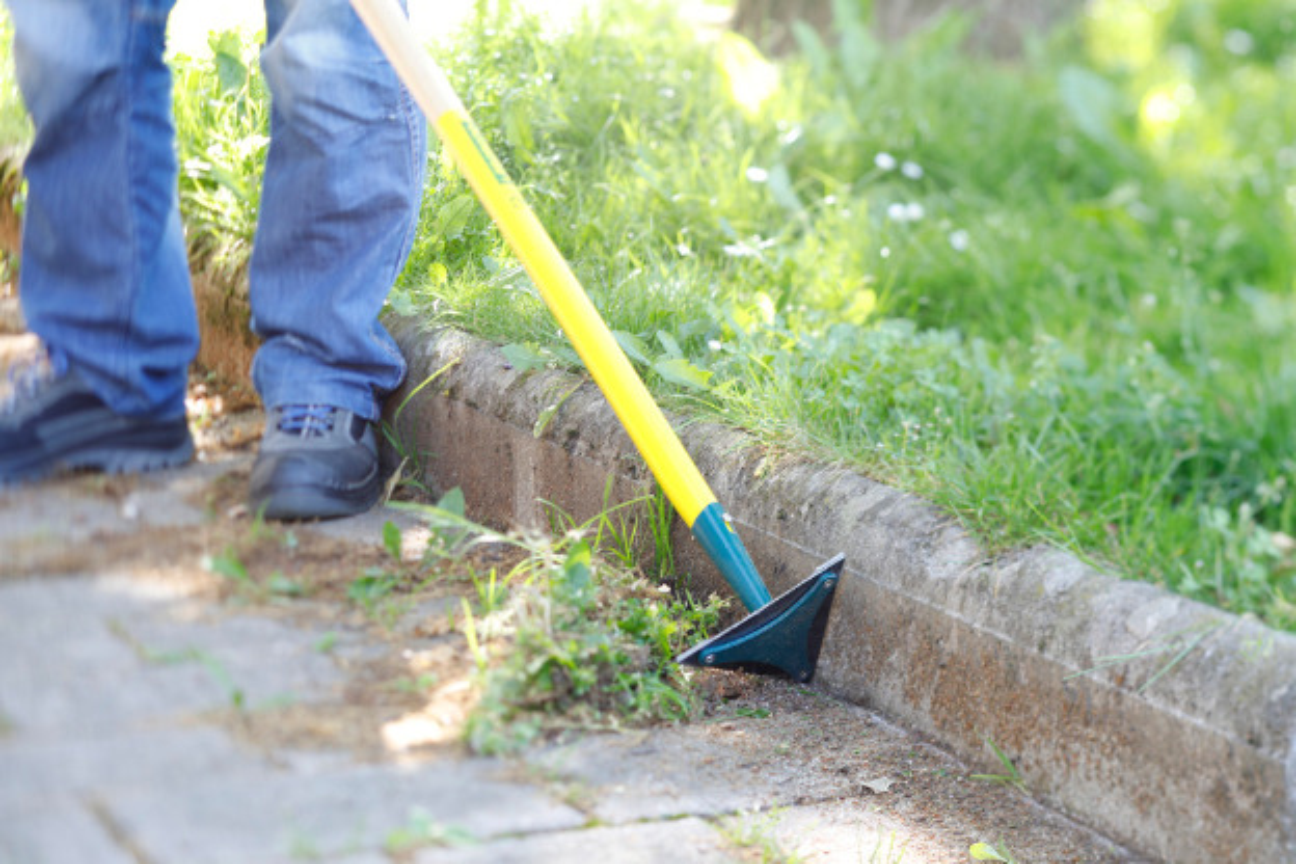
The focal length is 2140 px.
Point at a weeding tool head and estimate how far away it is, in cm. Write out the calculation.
Position in the image: (777, 632)
Edges: (686, 665), (840, 580)
Apparent span = sqrt((840 - 686)^2 + (665 - 580)^2) = 176 px
Physical span: about 16.0 cm
Depth = focal length * physical span / apparent span = 2140 * 16.0 / 176 = 194.5 cm
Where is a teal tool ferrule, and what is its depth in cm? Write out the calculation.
Position in the image: (730, 557)
Edges: (703, 511), (759, 607)
Apparent span = sqrt((759 - 703)^2 + (607 - 511)^2) = 111 px
Physical span: about 10.1 cm
Depth = focal length * physical span / apparent span = 2140 * 10.1 / 111 = 194.7 cm
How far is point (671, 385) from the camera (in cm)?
225.8
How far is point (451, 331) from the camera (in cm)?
230.4
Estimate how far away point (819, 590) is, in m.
1.942
